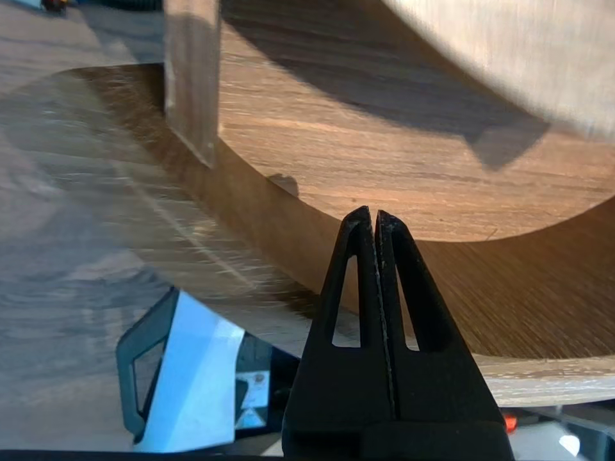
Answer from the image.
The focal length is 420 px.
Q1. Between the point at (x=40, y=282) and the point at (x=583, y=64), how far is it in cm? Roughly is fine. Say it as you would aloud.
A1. Eighty-one centimetres.

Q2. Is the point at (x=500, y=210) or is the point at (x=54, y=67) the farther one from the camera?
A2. The point at (x=54, y=67).

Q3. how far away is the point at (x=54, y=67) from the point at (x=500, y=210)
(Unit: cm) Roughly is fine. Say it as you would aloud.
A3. Sixty-four centimetres.

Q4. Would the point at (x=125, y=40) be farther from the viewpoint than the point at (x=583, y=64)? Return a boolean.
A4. True

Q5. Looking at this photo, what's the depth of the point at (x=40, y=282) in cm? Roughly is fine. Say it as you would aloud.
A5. Seventy-one centimetres.

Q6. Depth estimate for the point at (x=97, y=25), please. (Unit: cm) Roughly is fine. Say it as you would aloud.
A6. Sixty-one centimetres.

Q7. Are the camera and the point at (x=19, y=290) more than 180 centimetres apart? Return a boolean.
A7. False

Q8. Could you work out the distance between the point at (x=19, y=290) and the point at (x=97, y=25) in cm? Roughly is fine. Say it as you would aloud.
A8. Forty-four centimetres.

